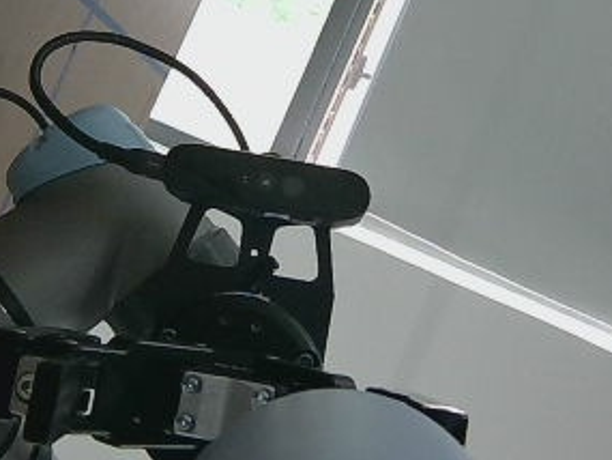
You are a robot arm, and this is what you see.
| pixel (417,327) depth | 82.9 inches |
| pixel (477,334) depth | 82.4 inches |
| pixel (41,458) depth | 19.4 inches |
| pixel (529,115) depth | 83.7 inches |
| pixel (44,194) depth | 19.2 inches |
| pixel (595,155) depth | 83.4 inches |
